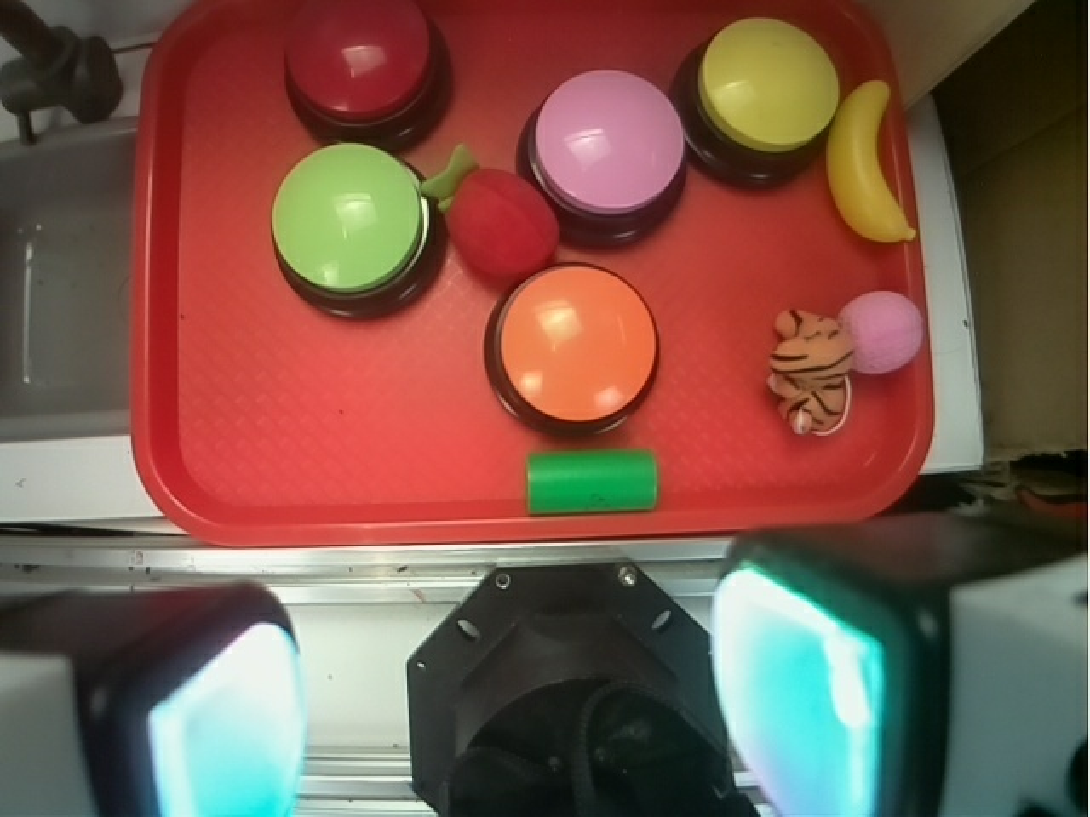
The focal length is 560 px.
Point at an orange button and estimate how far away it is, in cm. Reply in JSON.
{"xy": [578, 341], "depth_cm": 26.1}
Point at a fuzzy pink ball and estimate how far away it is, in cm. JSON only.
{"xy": [884, 332], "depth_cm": 25.9}
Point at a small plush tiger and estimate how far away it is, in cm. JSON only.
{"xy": [813, 365], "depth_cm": 25.1}
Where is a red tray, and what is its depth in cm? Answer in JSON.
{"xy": [223, 462], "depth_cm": 29.3}
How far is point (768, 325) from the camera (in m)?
0.295
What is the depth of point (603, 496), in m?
0.266
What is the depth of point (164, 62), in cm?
29.1
